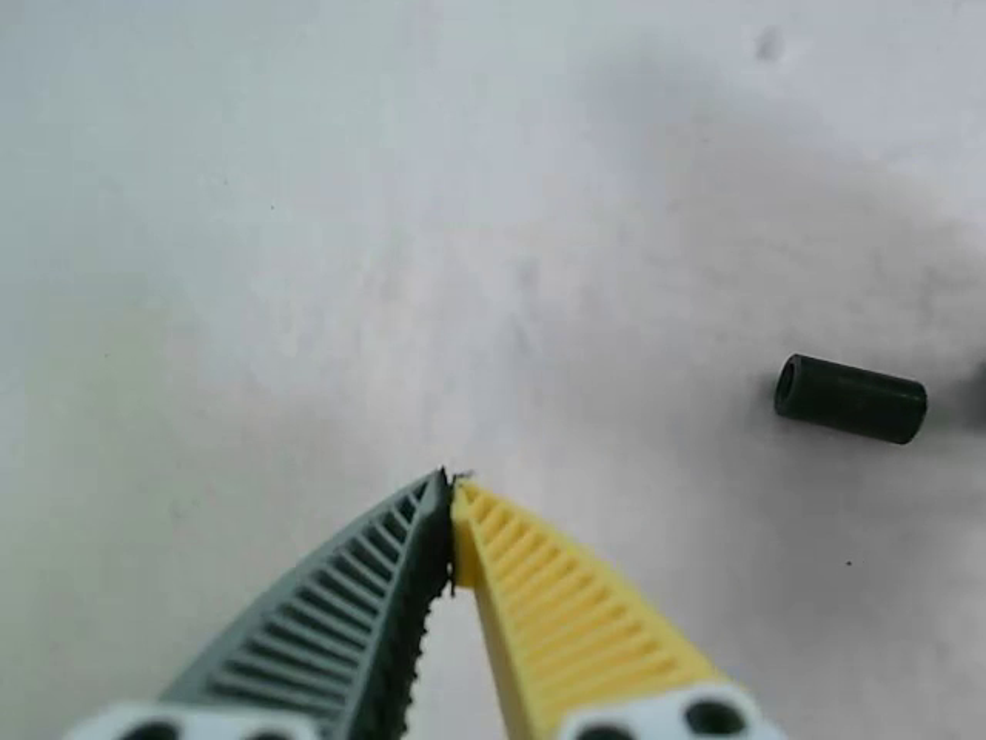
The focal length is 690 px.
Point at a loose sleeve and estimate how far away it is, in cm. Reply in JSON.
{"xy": [851, 400], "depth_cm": 18.6}
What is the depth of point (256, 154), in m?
0.26
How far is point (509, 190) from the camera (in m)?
0.23
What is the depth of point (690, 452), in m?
0.19
